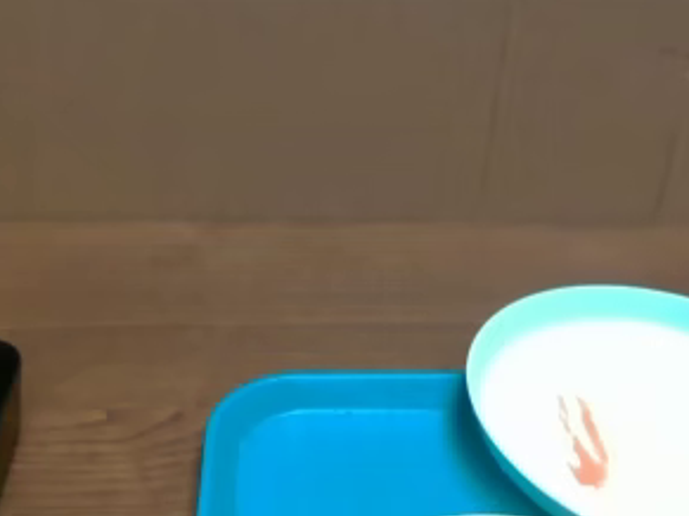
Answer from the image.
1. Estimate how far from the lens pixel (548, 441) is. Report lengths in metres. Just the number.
0.361
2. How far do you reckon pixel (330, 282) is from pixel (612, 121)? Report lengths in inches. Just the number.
10.1
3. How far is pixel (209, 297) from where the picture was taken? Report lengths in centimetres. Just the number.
50.2
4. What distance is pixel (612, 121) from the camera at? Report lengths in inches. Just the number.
24.1
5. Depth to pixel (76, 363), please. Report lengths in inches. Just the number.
16.7
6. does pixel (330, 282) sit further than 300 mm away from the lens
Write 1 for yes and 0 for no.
1
